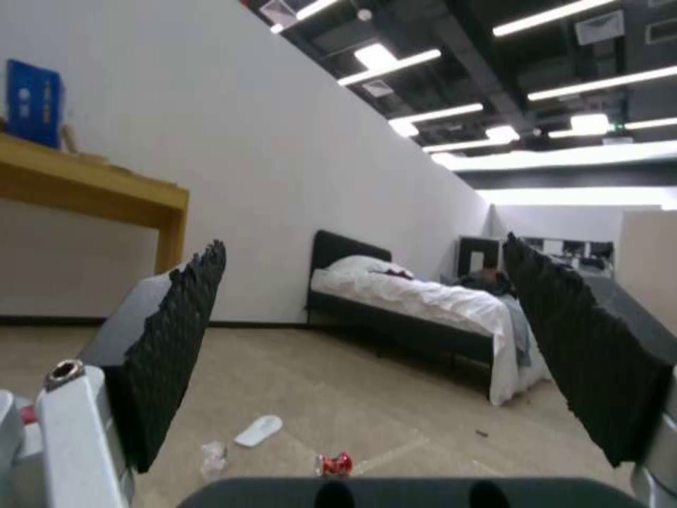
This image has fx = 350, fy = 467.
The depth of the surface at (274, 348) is 264.4 centimetres.
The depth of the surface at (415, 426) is 167.6 centimetres.
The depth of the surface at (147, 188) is 208.8 centimetres.
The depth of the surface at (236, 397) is 162.5 centimetres.
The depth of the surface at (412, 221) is 505.0 centimetres.
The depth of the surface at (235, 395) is 164.1 centimetres.
